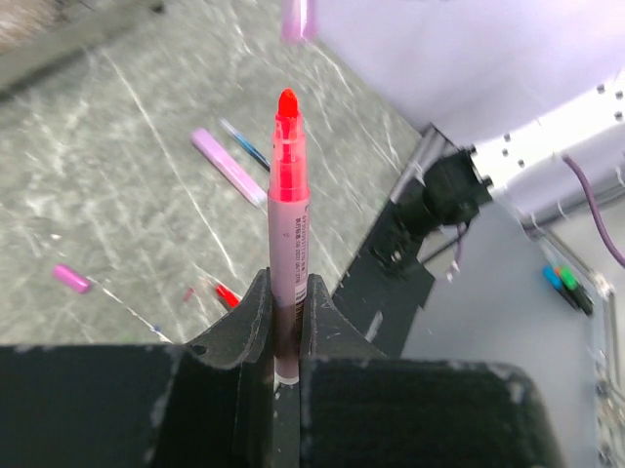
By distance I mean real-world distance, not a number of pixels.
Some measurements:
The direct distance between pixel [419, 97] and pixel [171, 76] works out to 48.3 centimetres.
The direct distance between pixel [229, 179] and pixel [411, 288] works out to 29.0 centimetres.
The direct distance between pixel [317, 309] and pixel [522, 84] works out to 73.1 centimetres.
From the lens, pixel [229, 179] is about 46.7 centimetres away.
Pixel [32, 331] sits 30.9 centimetres from the camera.
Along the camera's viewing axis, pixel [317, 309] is 10.2 centimetres out.
